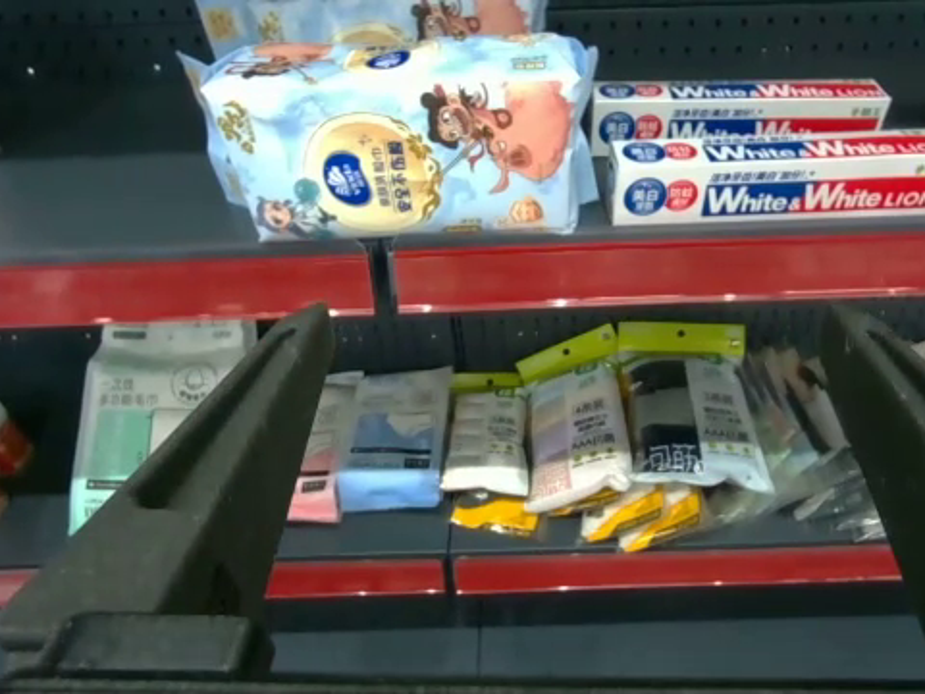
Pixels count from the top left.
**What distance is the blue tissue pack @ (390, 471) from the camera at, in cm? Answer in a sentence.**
The scene depth at the blue tissue pack @ (390, 471) is 74 cm.

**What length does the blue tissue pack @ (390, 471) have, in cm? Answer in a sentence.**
The longest measurement of the blue tissue pack @ (390, 471) is around 17 cm.

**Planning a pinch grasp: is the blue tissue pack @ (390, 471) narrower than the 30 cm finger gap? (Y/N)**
Y

